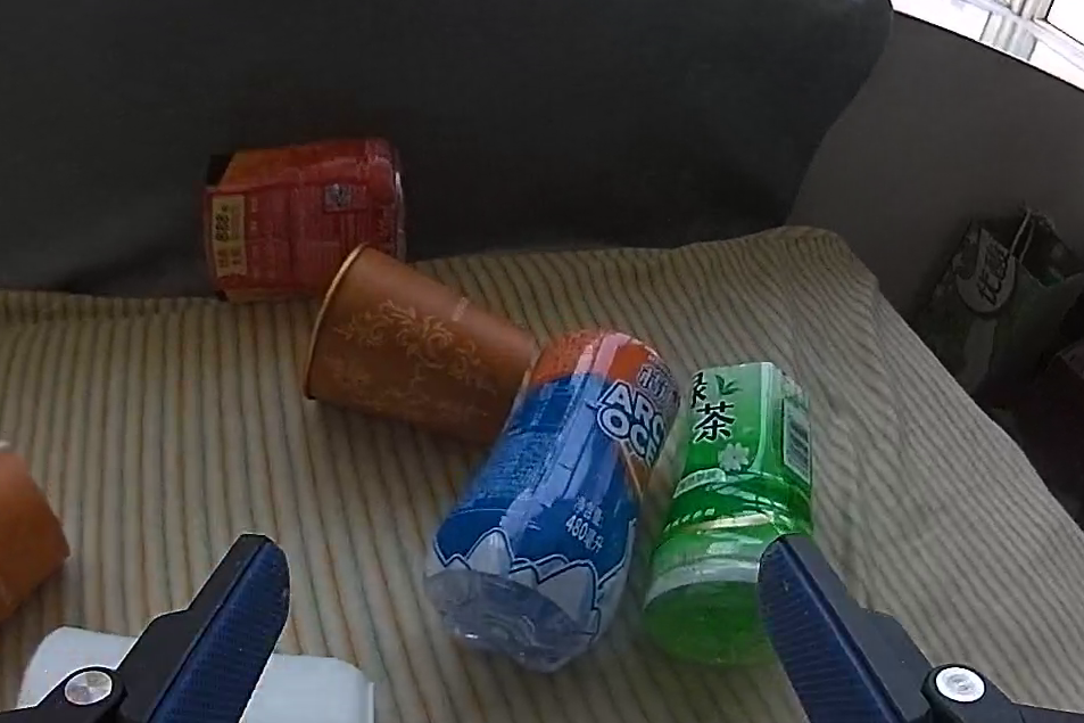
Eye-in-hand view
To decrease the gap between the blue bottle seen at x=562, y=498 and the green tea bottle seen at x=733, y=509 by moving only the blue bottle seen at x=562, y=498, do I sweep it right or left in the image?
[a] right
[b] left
[a] right
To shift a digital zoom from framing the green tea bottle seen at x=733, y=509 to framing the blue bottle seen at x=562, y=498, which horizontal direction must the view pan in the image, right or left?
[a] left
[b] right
[a] left
